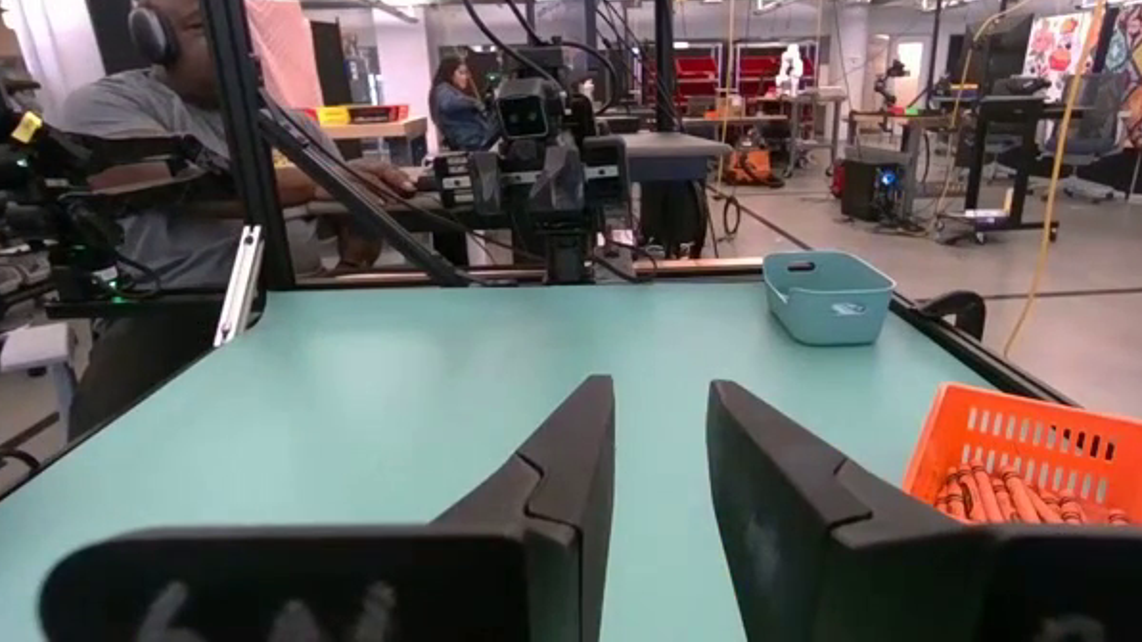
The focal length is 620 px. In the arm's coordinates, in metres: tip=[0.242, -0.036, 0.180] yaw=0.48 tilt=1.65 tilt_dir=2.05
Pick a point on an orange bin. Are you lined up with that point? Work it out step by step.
Orange bin: at (1091, 453)
Where the gripper would land if lowered straight down: below the picture
Error right in the picture: about 0.279 m
Error up in the picture: about 0.230 m
Picture right, in the arm's axes = (cos(yaw), sin(yaw)) = (cos(0.48), sin(0.48)) = (0.887, 0.462)
Picture up, in the arm's axes = (-sin(yaw), cos(yaw)) = (-0.462, 0.887)
Move = error right * picture right + error up * picture up = 0.279 * (0.887, 0.462) + 0.230 * (-0.462, 0.887) = (0.141, 0.333) m
New position = tip + move = (0.242, -0.036) + (0.141, 0.333) = (0.383, 0.297) m
Length of the move = sqrt(0.141^2 + 0.333^2) = 0.362 m
Lined up (within 0.02 m)? 0.362 >= 0.02, so no
